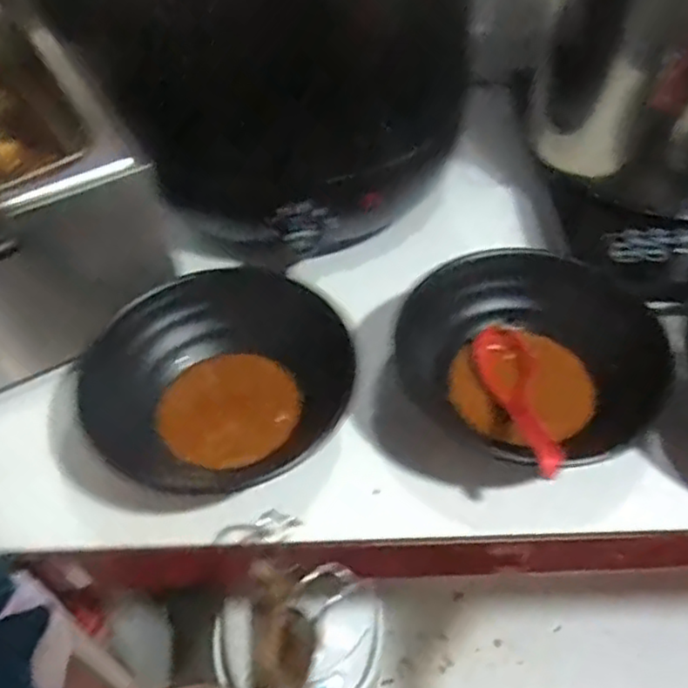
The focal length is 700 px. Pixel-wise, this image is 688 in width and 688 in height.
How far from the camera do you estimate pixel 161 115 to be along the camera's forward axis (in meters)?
0.564

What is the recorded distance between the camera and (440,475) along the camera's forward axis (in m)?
0.506

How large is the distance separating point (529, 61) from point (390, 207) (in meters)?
0.270

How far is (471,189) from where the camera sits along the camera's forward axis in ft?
2.439

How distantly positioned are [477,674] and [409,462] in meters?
0.881

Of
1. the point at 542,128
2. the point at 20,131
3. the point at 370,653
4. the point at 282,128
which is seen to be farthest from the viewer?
the point at 370,653

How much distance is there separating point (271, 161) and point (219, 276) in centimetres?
10.6

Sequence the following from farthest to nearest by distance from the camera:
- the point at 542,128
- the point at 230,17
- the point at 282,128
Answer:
1. the point at 542,128
2. the point at 282,128
3. the point at 230,17

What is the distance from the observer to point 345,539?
48.1 centimetres

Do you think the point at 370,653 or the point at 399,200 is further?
the point at 370,653

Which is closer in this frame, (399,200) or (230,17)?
(230,17)

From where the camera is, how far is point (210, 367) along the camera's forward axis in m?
0.546

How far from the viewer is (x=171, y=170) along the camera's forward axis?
0.594 metres

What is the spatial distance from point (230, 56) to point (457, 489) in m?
0.354

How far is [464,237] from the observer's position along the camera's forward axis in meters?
0.770

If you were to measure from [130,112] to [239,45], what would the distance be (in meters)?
0.118

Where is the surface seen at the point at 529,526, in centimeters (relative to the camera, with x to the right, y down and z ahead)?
(12.9, 12.7, 48.2)

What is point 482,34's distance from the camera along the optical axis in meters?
0.752

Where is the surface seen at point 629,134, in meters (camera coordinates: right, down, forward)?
(0.296, -0.217, 0.722)

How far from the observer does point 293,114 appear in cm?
53.8

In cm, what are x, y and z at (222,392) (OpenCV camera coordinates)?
(-9.2, 3.7, 53.2)

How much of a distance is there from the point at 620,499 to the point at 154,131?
457mm

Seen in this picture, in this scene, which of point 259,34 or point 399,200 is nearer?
point 259,34
